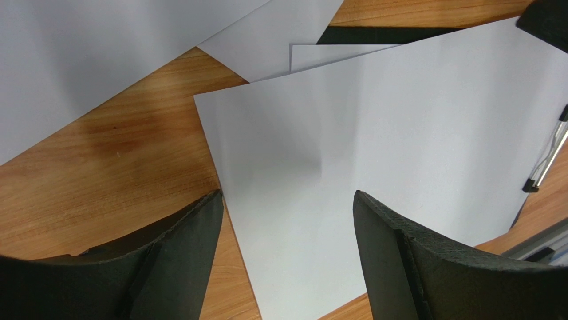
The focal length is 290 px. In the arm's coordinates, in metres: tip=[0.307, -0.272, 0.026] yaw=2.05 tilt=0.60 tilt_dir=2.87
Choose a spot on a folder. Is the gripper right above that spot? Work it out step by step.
Folder: at (386, 34)
Spot straight below the gripper: (273, 183)
Offset right in the image: about 0.064 m
Offset up in the image: about 0.077 m
Image right, in the arm's axes = (cos(yaw), sin(yaw)) = (cos(2.05), sin(2.05)) = (-0.461, 0.887)
Image up, in the arm's axes = (-sin(yaw), cos(yaw)) = (-0.887, -0.461)
Move = offset right * image right + offset up * image up = 0.064 * (-0.461, 0.887) + 0.077 * (-0.887, -0.461) = (-0.098, 0.021) m
New position = tip + move = (0.307, -0.272) + (-0.098, 0.021) = (0.209, -0.251) m
Distance to move = sqrt((-0.098)^2 + 0.021^2) = 0.100 m
Lined up (within 0.02 m)? 0.100 >= 0.02, so no
